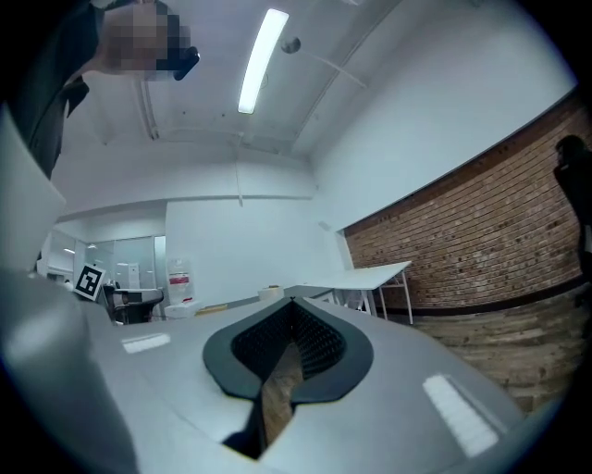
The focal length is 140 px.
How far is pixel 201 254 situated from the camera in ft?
4.482

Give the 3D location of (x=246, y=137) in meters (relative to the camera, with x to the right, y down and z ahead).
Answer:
(-0.770, -1.446, 1.865)

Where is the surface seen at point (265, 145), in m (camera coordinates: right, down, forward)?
(-0.502, -1.402, 2.071)

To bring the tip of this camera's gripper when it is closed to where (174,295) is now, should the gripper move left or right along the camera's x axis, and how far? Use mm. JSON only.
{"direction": "left", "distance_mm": 1067}

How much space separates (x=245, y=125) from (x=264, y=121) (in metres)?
0.296

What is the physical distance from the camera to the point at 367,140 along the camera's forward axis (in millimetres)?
1366

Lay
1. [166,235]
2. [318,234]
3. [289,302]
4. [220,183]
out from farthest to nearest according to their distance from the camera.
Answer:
[318,234]
[220,183]
[166,235]
[289,302]

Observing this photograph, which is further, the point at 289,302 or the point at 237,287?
the point at 237,287

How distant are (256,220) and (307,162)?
1464mm

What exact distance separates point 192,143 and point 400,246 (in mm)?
3065

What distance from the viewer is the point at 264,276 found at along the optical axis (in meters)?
1.581

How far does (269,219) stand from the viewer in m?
1.824

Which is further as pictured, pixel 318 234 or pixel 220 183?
pixel 318 234

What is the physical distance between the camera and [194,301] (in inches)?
43.07

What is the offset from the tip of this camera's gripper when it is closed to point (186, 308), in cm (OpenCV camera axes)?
(-90.4, 58.3, 79.8)

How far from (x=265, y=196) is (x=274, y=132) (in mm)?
1033

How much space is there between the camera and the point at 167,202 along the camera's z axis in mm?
1333

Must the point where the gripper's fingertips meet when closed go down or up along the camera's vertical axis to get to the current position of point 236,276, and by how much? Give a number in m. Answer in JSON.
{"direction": "down", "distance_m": 0.441}

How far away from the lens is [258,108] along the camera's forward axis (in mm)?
1514

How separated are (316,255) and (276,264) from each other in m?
0.598

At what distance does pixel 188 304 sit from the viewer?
3.243 ft

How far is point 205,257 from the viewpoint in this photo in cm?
137.7

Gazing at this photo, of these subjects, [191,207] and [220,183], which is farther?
[220,183]

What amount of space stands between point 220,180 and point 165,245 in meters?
1.033

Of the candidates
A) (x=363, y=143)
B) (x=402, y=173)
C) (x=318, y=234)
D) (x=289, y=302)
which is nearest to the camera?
(x=289, y=302)

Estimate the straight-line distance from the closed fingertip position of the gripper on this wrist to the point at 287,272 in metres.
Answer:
1.667

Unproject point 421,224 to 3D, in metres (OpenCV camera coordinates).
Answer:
(1.206, -0.071, 1.107)
